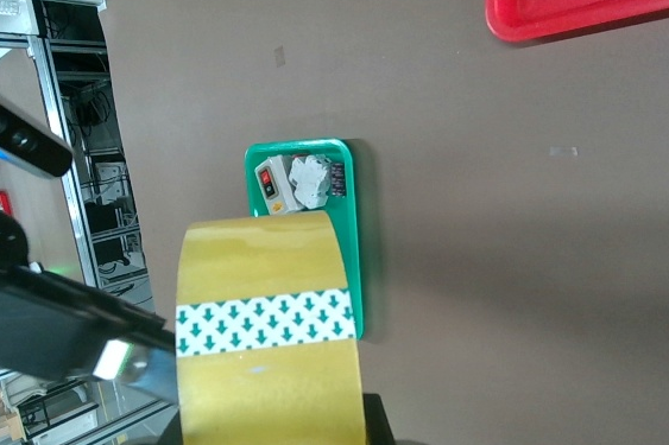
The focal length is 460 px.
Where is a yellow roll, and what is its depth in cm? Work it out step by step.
Location: (272, 408)
Edge pixels: (178, 379), (357, 362)
Size in pixels = √((357 - 178)² + (379 - 362)²) = 180 px
True size ≈ 5.2 cm
Depth = focal length · true size / size in pixels = 460 · 5.2 / 180 = 13.3 cm
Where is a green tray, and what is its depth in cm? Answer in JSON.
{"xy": [341, 207], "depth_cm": 73.0}
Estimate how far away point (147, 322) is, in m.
0.216
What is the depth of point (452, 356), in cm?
66.3
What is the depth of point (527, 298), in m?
0.564
